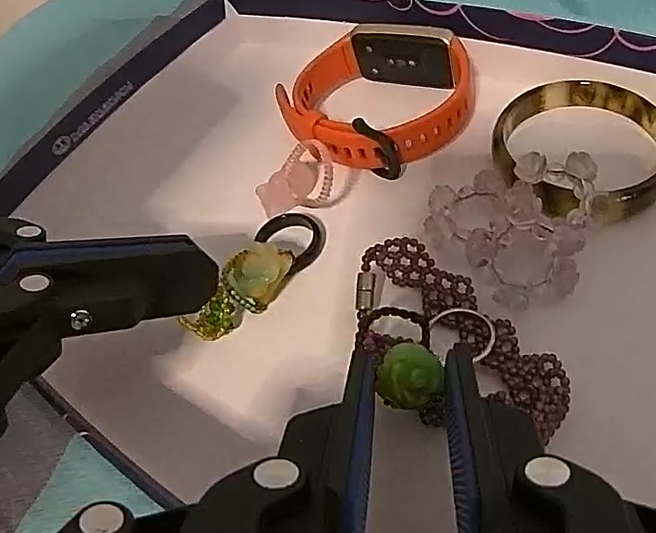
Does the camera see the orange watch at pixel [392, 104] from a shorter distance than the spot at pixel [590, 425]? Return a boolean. False
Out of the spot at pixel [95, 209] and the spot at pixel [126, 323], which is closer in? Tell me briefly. The spot at pixel [126, 323] is nearer the lens.
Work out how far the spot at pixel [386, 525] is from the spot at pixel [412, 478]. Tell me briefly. My estimate is 13mm.
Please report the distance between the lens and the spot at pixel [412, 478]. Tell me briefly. I'd estimate 125mm.
